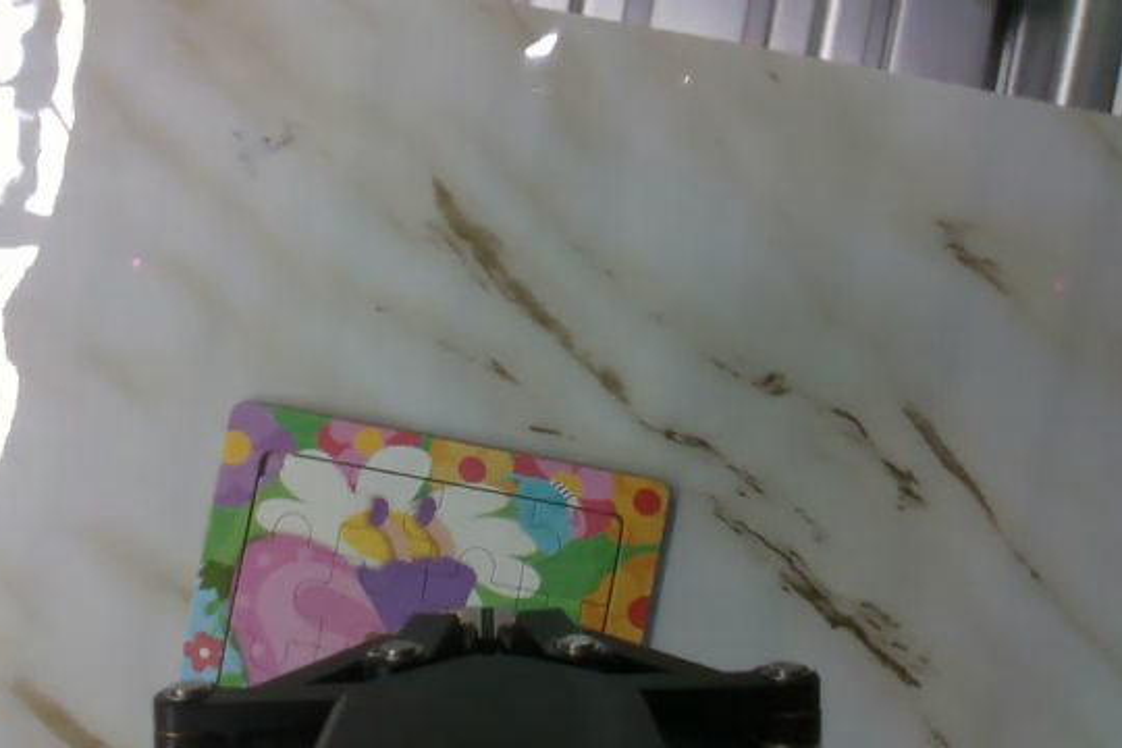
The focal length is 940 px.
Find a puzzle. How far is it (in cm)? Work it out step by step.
Location: (381, 526)
Opposite edges: (207, 538), (646, 621)
Apparent span = √((646 - 207)² + (621 - 538)²) = 447 px
Physical span ≈ 14.8 cm
Depth = focal length × physical span / apparent span = 940 × 14.8 / 447 = 31.1 cm
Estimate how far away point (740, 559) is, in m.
0.313
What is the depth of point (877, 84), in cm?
31.1
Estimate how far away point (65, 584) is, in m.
0.317
